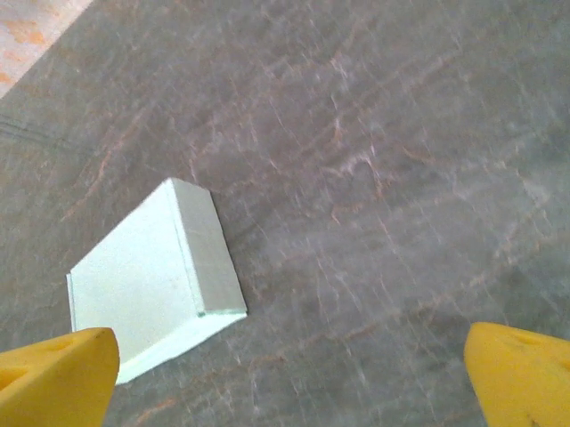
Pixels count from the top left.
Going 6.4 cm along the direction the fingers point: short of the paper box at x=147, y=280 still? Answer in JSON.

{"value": true}

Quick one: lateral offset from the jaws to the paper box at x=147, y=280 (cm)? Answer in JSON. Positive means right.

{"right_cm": -9.8}

